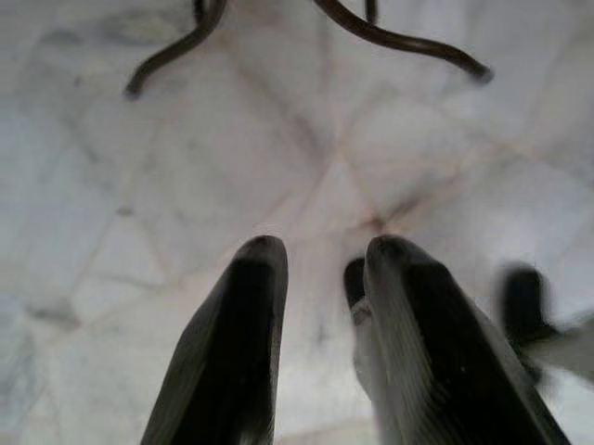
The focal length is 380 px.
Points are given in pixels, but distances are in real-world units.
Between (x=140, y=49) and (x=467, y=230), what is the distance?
0.764 metres

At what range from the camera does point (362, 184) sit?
666 millimetres

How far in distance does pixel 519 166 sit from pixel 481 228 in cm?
12.3

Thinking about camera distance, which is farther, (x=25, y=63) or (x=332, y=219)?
(x=25, y=63)

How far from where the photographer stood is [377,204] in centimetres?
66.0

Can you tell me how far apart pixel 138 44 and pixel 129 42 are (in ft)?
0.073

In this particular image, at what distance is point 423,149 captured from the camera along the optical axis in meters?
0.656

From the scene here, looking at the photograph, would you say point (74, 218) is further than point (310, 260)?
Yes

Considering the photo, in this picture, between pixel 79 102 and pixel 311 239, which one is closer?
pixel 311 239

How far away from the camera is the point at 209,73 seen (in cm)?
79.2

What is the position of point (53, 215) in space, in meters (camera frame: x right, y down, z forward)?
(-0.524, -0.014, 0.801)

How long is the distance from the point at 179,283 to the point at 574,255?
67.8cm

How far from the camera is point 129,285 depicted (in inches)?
28.41

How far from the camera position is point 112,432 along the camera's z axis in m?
0.708

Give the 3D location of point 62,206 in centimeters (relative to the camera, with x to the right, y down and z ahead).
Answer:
(-50.4, -3.4, 80.1)

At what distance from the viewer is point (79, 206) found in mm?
792

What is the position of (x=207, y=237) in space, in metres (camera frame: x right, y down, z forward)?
(-0.170, 0.029, 0.699)

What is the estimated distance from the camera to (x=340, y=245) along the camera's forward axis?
66.3cm

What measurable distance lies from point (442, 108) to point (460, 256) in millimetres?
258

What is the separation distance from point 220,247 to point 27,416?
50.7 centimetres

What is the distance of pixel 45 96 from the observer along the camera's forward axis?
2.724 ft
